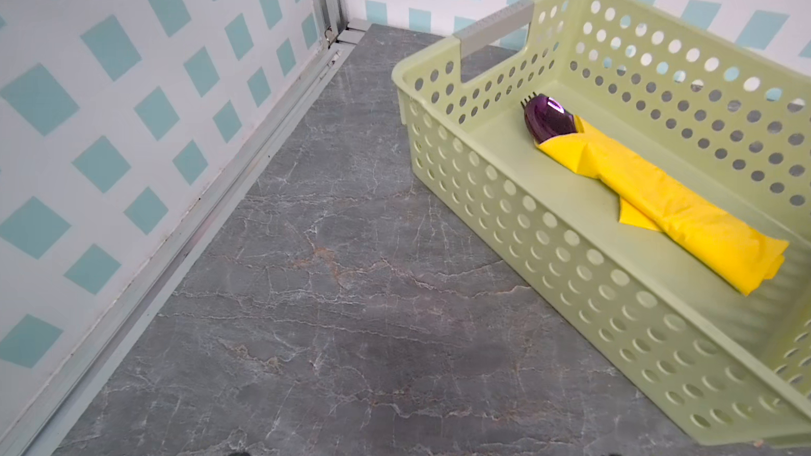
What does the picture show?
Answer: A pale green perforated basket on a grey surface holds a shiny purple utensil with tines, partly wrapped in yellow material.
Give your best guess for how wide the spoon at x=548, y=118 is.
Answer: 3.5 cm
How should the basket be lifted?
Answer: By its handles, keeping it level.
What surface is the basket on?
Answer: A dark grey, marble-patterned surface.
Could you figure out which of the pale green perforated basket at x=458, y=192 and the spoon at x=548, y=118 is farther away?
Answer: the spoon
